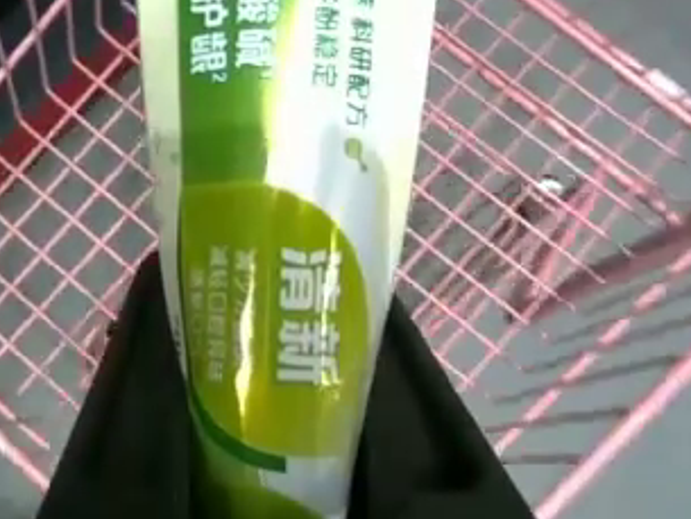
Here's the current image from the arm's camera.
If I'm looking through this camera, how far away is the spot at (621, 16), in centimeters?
127.2 cm
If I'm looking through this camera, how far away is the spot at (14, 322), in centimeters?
95.5 cm
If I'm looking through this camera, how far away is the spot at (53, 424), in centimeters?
94.1 cm
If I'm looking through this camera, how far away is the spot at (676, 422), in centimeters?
111.0 cm
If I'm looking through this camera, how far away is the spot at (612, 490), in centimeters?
108.2 cm
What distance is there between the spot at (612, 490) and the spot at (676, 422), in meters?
0.127 m
